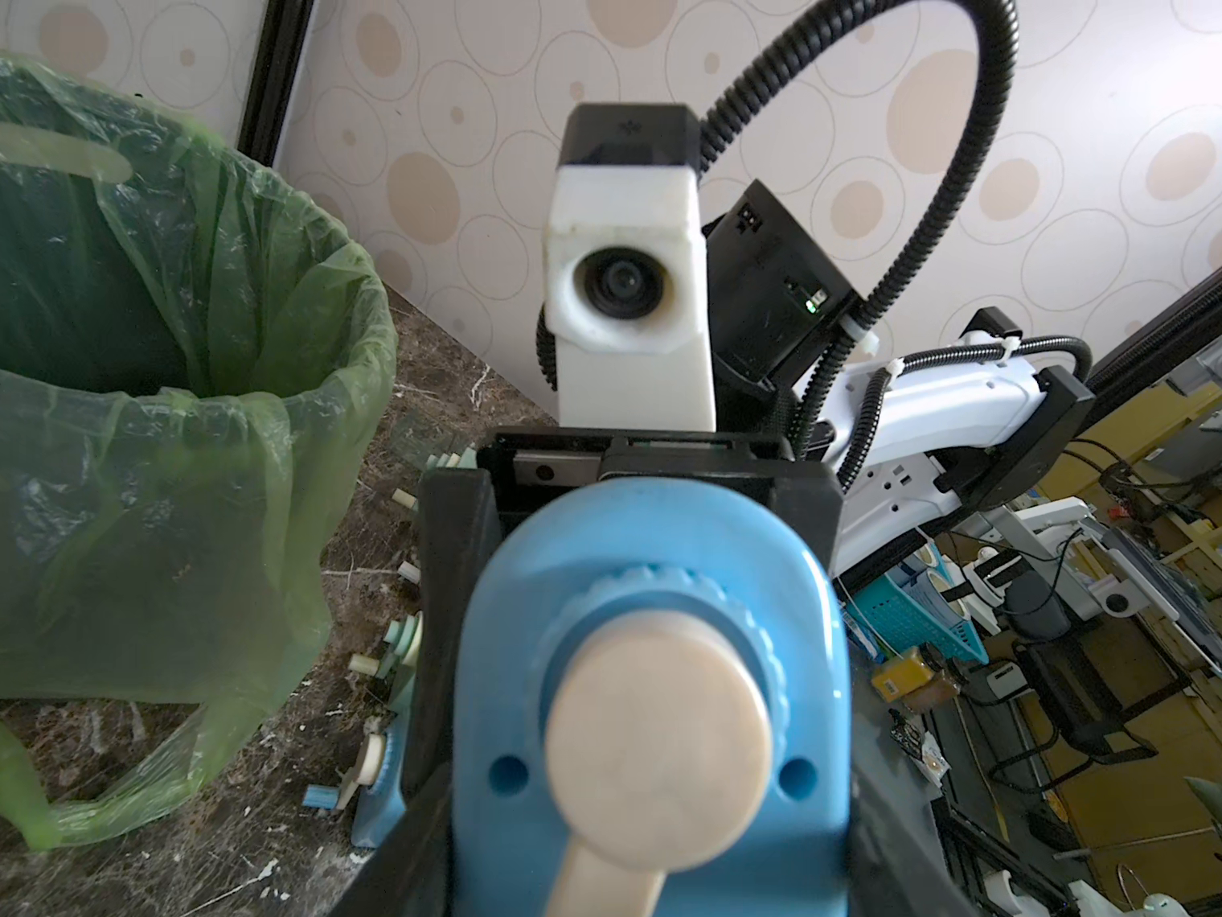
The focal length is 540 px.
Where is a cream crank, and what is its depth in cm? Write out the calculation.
Pixel: (659, 751)
Edge pixels: (550, 784), (763, 798)
Span in pixels = sqrt((763 - 550)^2 + (798 - 784)^2) = 213 px
Physical span ≈ 2.4 cm
Distance = focal length * physical span / span in pixels = 540 * 2.4 / 213 = 6.1 cm
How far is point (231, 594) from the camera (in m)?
0.205
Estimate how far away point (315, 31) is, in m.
0.658
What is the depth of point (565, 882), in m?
0.063
